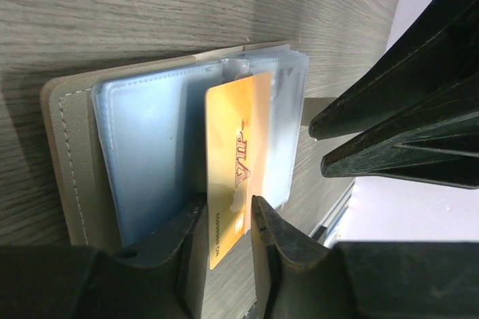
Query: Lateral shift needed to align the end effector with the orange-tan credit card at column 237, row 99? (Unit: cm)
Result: 0.4 to the right
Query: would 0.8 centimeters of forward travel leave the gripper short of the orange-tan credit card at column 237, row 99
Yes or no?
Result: Yes.
